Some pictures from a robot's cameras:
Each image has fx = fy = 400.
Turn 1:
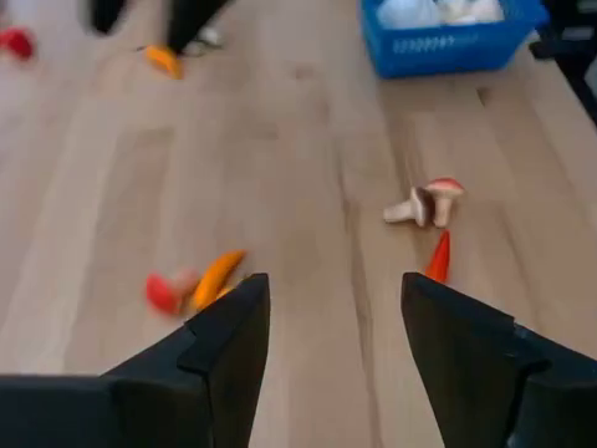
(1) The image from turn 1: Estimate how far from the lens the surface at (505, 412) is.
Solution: About 6.1 cm
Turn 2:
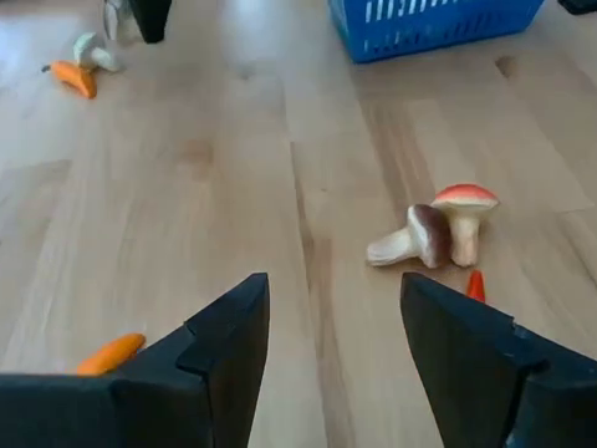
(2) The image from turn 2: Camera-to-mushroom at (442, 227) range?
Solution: About 16.7 cm
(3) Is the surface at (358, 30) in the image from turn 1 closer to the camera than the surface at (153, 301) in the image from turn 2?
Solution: Nope
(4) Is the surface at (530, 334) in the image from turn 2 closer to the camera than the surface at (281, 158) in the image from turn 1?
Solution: Yep
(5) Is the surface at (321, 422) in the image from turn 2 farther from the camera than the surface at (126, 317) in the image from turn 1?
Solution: Nope
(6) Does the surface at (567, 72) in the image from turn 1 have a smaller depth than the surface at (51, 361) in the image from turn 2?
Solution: Nope
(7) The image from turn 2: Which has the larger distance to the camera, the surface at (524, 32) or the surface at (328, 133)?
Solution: The surface at (524, 32)
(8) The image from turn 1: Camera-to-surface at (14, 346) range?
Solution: About 25.5 cm
